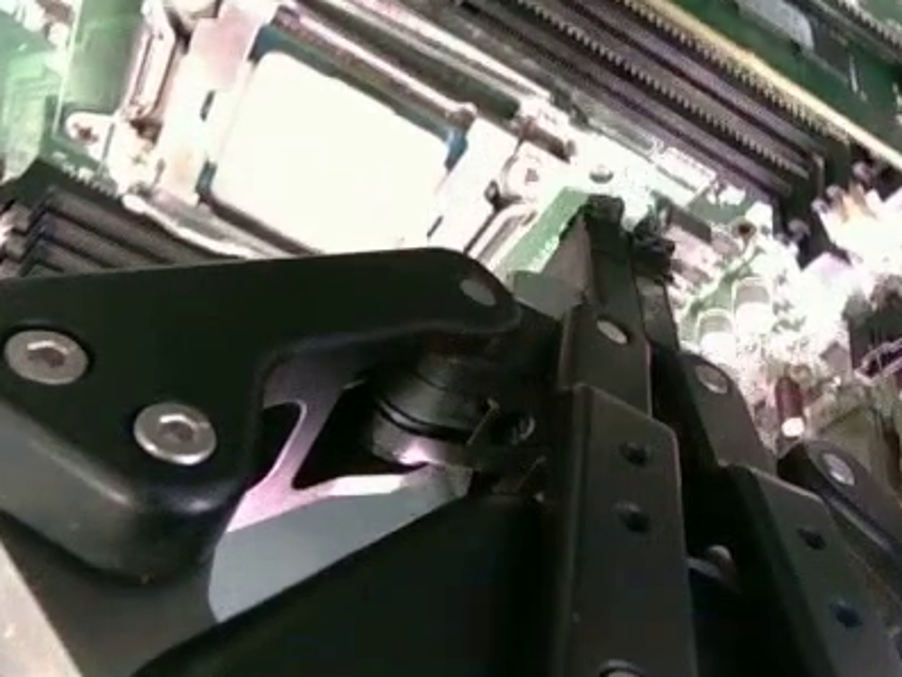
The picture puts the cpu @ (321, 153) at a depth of 7 in.
